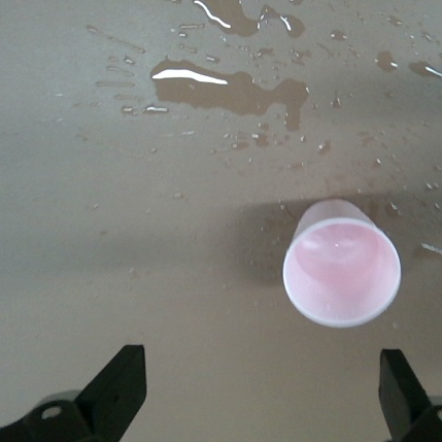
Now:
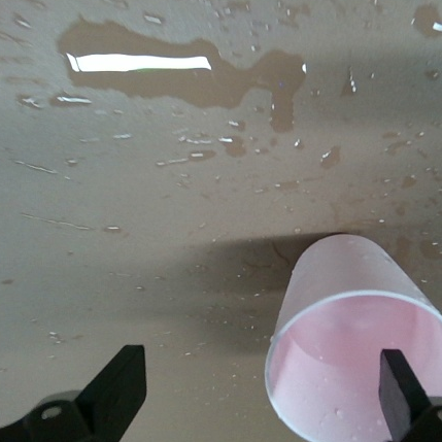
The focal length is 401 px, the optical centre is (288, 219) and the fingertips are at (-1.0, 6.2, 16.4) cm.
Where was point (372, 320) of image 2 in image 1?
[351, 257]
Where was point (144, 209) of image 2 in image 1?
[200, 182]
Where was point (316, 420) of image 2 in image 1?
[313, 309]
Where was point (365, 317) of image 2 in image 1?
[347, 256]
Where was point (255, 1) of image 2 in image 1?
[276, 48]
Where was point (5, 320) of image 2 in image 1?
[99, 261]
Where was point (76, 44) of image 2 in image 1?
[162, 74]
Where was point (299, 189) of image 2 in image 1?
[303, 168]
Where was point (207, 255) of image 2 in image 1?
[241, 213]
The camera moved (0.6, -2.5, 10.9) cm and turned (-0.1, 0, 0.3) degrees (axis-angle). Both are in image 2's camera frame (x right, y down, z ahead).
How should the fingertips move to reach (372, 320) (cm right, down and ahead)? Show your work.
Match in image 1: (351, 257)
Lens distortion: small
Without the rotation = (351, 257) rotated by (0.1, 0, -0.3) degrees = (351, 256)
Parallax in y = 256 − 320 = -64 px
Pixels from centre = 256 − 219 = 37 px
Depth = (focal length × move down − pixels from centre × move ahead) / parallax = (401 × (-2.5) − 37 × 10.9) / (-64) = (-1002.5 − 403.3) / (-64) = -1405.8 / (-64) = 22.0 cm
Right of the camera = (x − centre x) × depth / focal length = (372 − 288) × 22.0 / 401 = 4.6 cm
Down from the camera = (y − centre y) × depth / focal length = (320 − 219) × 22.0 / 401 = 5.5 cm
From the fingertips = (right, down, depth) − fingertips = (4.6, 5.5, 22.0) − (-1.0, 6.2, 16.4) = (5.6, -0.7, 5.6) cm
Between the fingers? no
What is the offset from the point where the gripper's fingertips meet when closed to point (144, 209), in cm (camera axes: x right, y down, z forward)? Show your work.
Match in image 1: (200, 182)
Lens distortion: small
Without the rotation = (200, 182) rotated by (0.1, 0, -0.3) degrees = (200, 182)
Parallax in x = 200 − 144 = 56 px
Pixels from centre = 200 − 288 = -88 px
Depth = (focal length × move right − pixels from centre × move ahead) / parallax = (401 × 0.6 − (-88) × 10.9) / 56 = (240.6 − (-959.2)) / 56 = 1199.8 / 56 = 21.4 cm
Right of the camera = (x − centre x) × depth / focal length = (144 − 288) × 21.4 / 401 = -7.7 cm
Down from the camera = (y − centre y) × depth / focal length = (209 − 219) × 21.4 / 401 = -0.5 cm
From the fingertips = (right, down, depth) − fingertips = (-7.7, -0.5, 21.4) − (-1.0, 6.2, 16.4) = (-6.7, -6.7, 5.0) cm
Between the fingers? no
